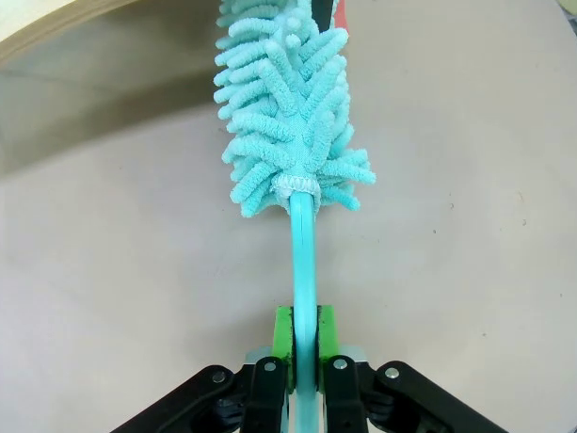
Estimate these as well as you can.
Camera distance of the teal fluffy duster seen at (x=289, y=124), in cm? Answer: The teal fluffy duster seen at (x=289, y=124) lies at roughly 13.5 cm from the camera.
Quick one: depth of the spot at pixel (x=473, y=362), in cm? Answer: Seen from the camera, the spot at pixel (x=473, y=362) lies at a depth of 24.4 cm.
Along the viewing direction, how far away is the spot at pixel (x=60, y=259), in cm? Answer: The distance from the camera to the spot at pixel (x=60, y=259) comes out to 24.8 cm.
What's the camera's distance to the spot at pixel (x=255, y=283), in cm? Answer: The distance from the camera to the spot at pixel (x=255, y=283) is 24.9 cm.
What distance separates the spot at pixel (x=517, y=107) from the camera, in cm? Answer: Measured from the camera, the spot at pixel (x=517, y=107) is 27.1 cm away.
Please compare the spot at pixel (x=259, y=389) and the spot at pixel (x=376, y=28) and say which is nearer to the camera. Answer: In the comparison between the spot at pixel (x=259, y=389) and the spot at pixel (x=376, y=28), the closer to the camera is the spot at pixel (x=259, y=389).
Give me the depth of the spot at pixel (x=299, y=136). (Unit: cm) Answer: The range from the camera to the spot at pixel (x=299, y=136) is 13.5 cm.
